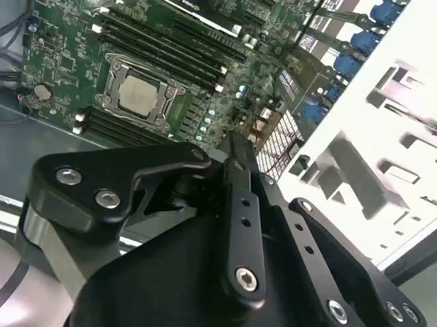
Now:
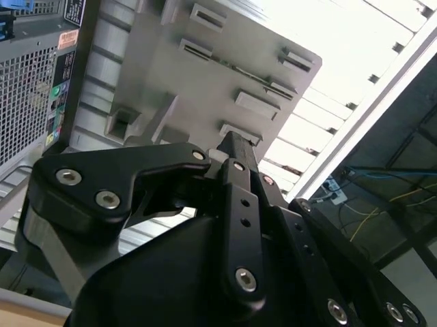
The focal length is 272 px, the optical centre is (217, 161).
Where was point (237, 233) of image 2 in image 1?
on the gripper
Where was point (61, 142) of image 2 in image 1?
hidden
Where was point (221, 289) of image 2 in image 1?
on the gripper
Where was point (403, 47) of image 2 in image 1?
out of view
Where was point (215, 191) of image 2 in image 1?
on the gripper
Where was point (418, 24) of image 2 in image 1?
out of view
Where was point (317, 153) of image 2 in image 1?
out of view
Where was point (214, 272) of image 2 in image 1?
on the gripper
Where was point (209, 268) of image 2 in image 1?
on the gripper
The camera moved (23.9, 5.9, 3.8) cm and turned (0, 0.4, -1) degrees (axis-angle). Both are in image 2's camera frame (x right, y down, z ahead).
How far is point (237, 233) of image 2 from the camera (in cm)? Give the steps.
Same point in image 1: it moves with the camera, so can't triangulate
Estimated depth ≈ 7.9 cm
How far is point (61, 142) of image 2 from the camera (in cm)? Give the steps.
Same point in image 1: hidden, so can't triangulate
Estimated depth ≈ 37.0 cm
